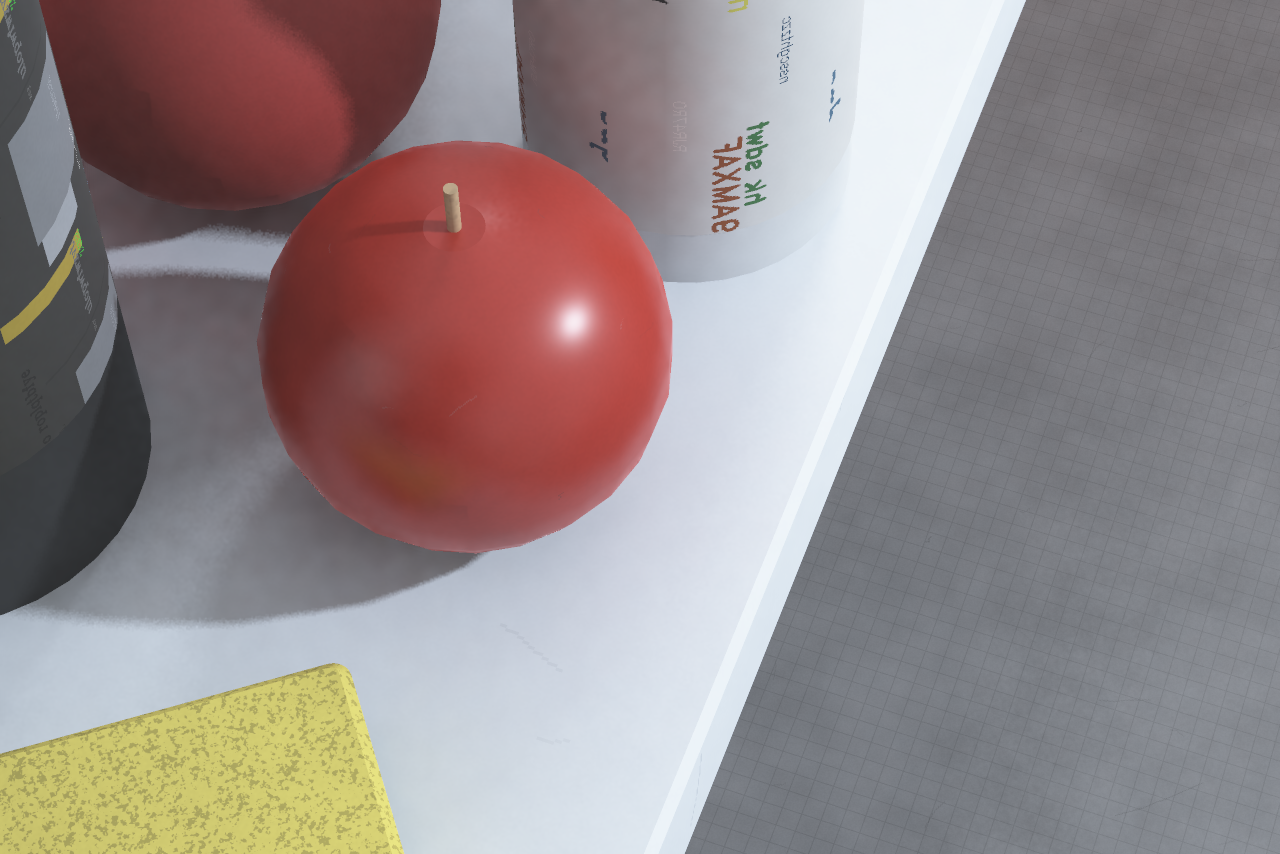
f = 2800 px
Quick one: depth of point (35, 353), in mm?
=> 468mm.
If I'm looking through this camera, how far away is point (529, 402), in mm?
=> 470mm.
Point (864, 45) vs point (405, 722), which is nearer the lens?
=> Point (405, 722).
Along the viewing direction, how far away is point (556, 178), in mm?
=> 489mm.
